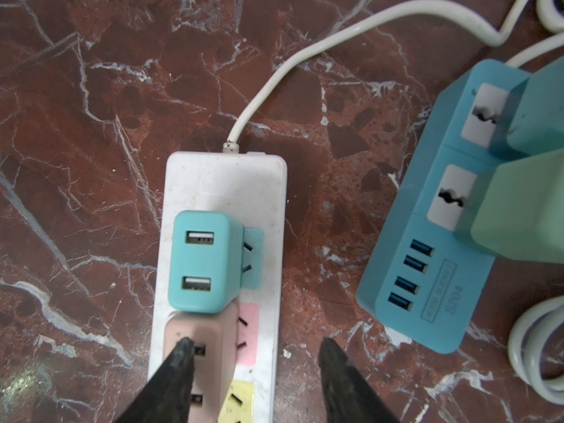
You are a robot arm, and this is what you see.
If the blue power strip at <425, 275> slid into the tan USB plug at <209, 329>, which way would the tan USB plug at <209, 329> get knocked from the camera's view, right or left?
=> Left.
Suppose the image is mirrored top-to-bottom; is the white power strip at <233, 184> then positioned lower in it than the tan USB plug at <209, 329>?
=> Yes.
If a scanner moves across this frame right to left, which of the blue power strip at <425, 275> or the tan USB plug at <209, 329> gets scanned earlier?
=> The blue power strip.
